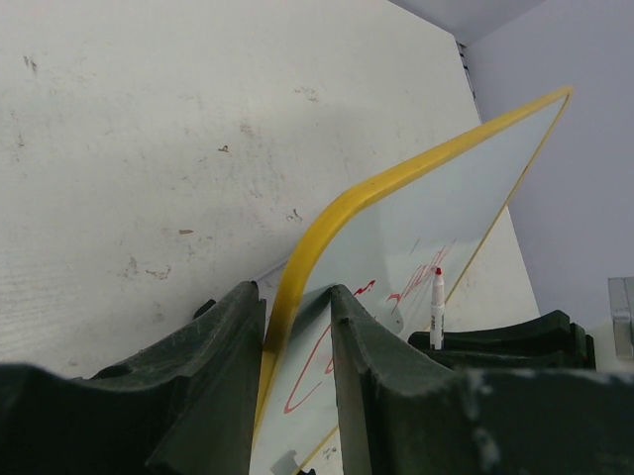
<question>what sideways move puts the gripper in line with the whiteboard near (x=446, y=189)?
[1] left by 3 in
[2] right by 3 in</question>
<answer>[2]</answer>
